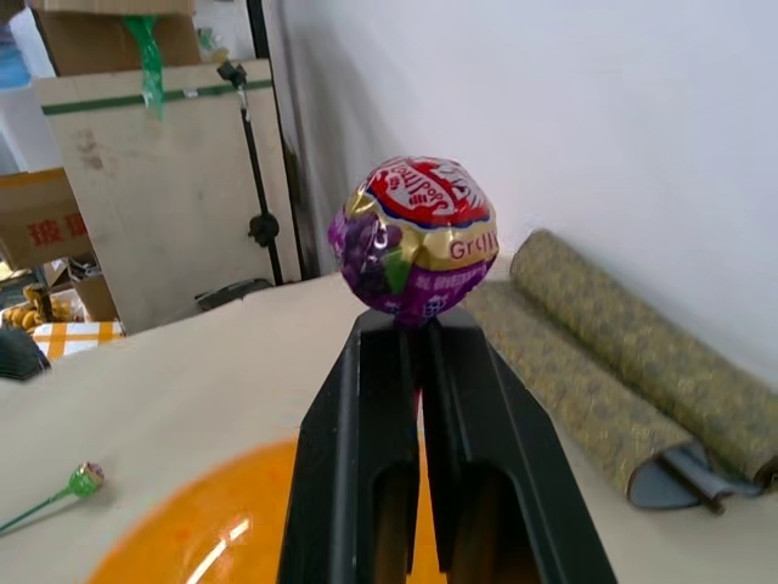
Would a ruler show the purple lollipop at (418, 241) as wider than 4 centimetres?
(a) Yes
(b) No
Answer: (b) No
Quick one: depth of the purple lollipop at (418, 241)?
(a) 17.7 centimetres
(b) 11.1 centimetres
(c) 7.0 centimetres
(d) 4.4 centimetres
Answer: (c) 7.0 centimetres
